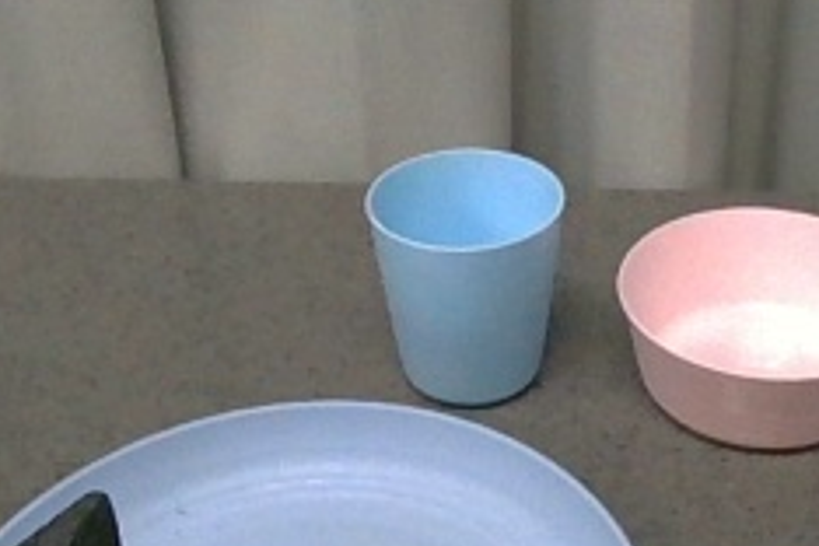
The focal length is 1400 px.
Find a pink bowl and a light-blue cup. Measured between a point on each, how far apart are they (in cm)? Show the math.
Pink bowl: pixel (775, 320), depth ≈ 60.3 cm
Light-blue cup: pixel (463, 218), depth ≈ 57.8 cm
Difference in the image plane ≈ 14.0 cm
Depth difference = 60.3 - 57.8 = 2.5 cm
Total distance = sqrt(difference in the image plane^2 + depth difference^2) = sqrt(14.0^2 + 2.5^2) = 14.2 cm
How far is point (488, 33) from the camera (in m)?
0.689
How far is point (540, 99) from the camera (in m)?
0.724
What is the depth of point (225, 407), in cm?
56.2
